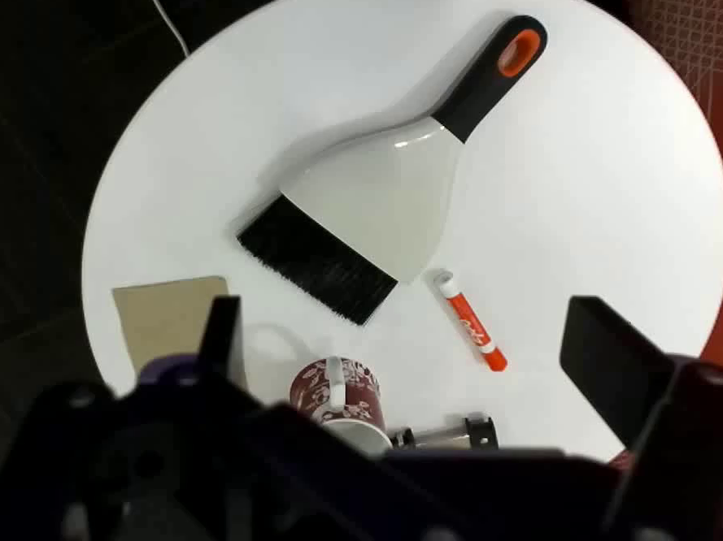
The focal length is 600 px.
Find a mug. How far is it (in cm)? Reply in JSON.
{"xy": [336, 391], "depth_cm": 49.8}
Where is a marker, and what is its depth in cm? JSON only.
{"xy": [495, 359], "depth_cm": 57.7}
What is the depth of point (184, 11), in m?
1.11
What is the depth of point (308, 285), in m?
0.54
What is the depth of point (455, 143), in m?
0.47
